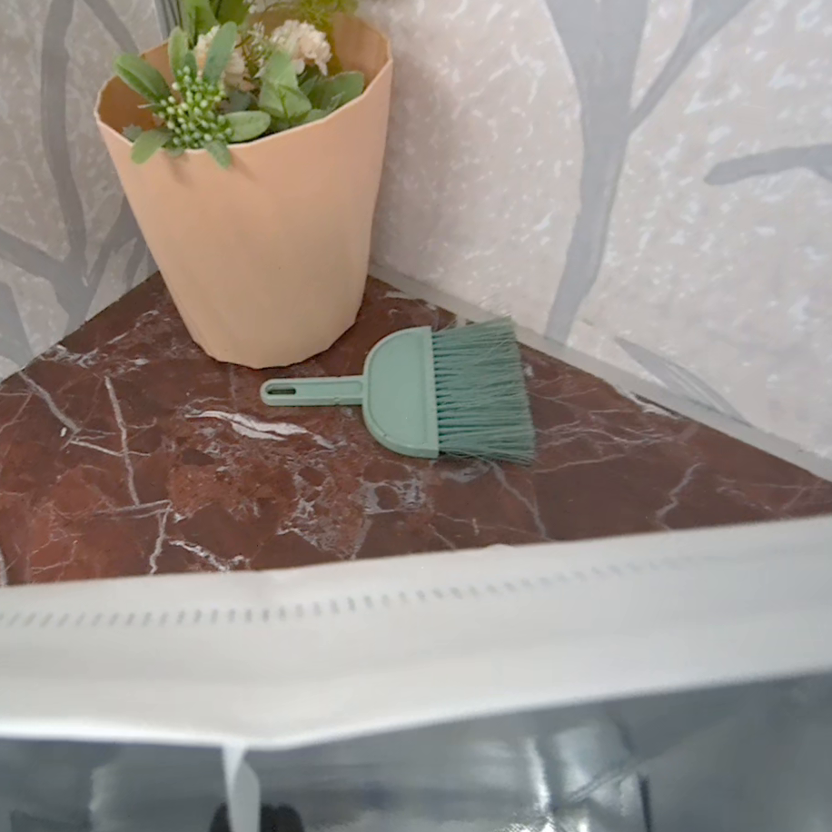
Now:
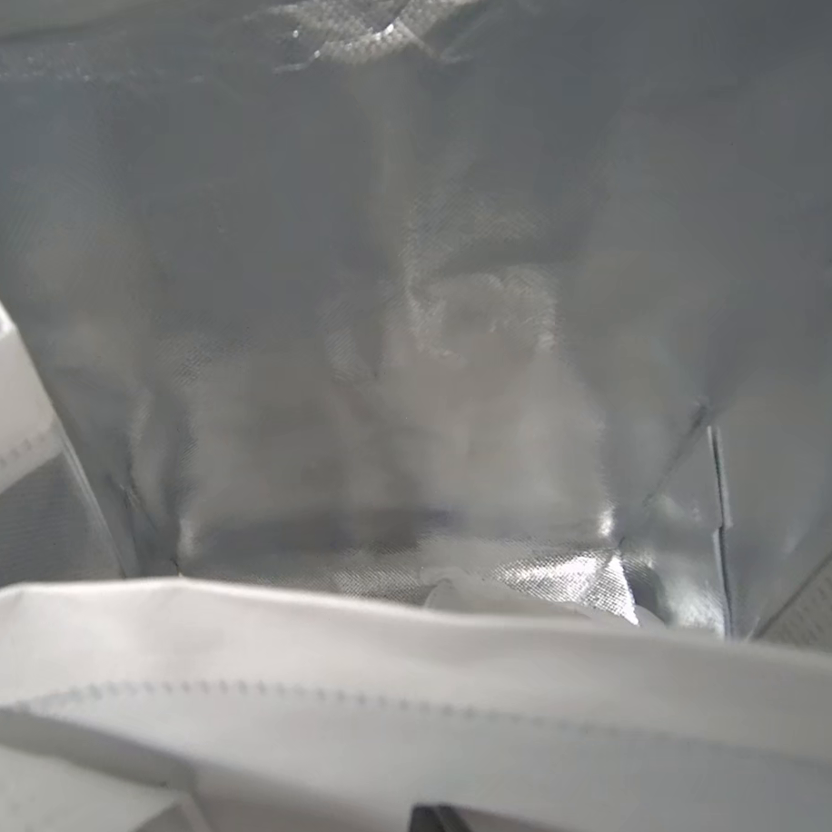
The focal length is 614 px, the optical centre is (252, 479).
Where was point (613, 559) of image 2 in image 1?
[547, 828]
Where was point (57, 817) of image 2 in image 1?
moved
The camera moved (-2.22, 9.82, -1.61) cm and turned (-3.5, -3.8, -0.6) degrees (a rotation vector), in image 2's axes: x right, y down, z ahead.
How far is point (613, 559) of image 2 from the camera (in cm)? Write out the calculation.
Match in image 1: (547, 828)
Lens distortion: small, but non-square pixels can throw off triangulation
Depth ≈ 29.0 cm
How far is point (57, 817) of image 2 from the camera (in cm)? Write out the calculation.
Match in image 1: it moved, so can't triangulate
Depth ≈ 8.0 cm
